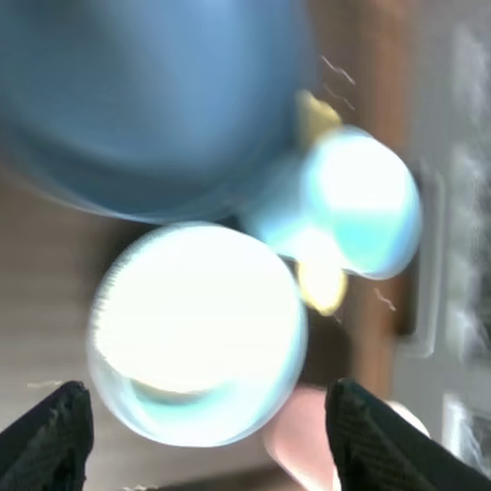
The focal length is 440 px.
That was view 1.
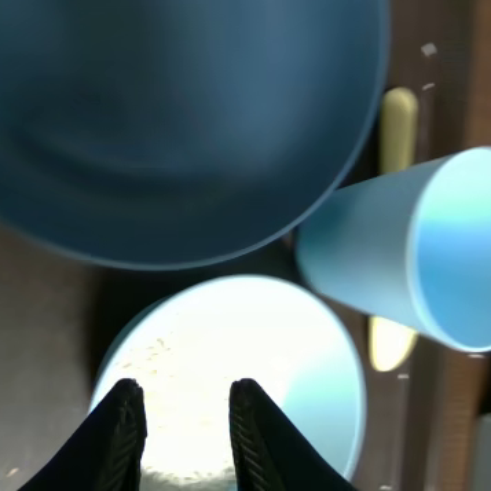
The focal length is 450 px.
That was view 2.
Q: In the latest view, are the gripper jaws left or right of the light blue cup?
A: Left
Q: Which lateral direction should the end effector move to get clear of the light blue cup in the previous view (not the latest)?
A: Left
